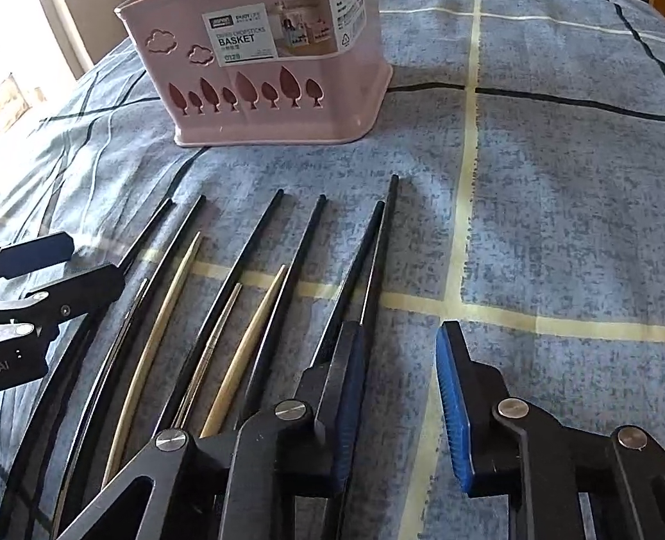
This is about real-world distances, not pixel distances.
- point-to-point distance the spot at (101, 467)–the spot at (161, 444): 10.5 cm
- nearer the camera, the spot at (161, 444) or the spot at (447, 9): the spot at (161, 444)
- measured depth of the spot at (237, 5): 15.9 cm
- closer one (the spot at (125, 434), the spot at (217, 139)): the spot at (125, 434)
- the spot at (101, 467) camera distance: 13.7 cm
